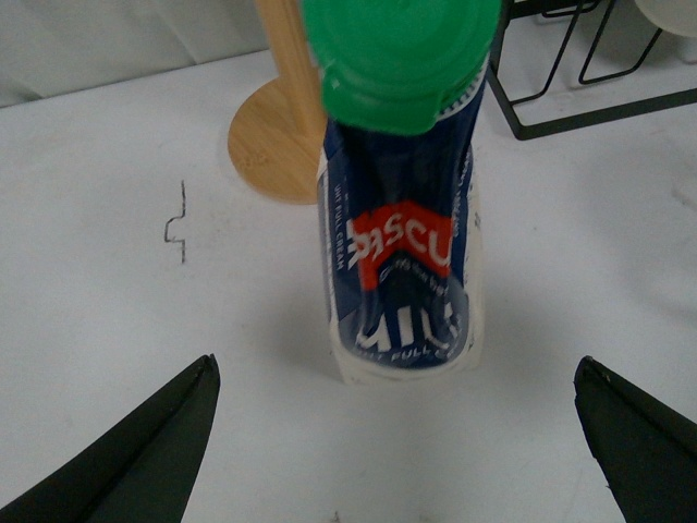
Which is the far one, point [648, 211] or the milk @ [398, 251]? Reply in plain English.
As for point [648, 211] and the milk @ [398, 251], the farther away is point [648, 211].
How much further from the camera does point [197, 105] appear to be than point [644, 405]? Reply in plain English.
Point [197, 105] sits deeper in the scene than point [644, 405], by 28.3 cm.
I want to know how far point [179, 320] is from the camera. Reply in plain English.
The camera is separated from point [179, 320] by 27.4 cm.
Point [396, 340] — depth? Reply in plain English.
As far as I can tell, point [396, 340] is 11.6 cm from the camera.
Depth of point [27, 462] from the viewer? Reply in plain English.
In this image, the depth of point [27, 462] is roughly 24.4 cm.
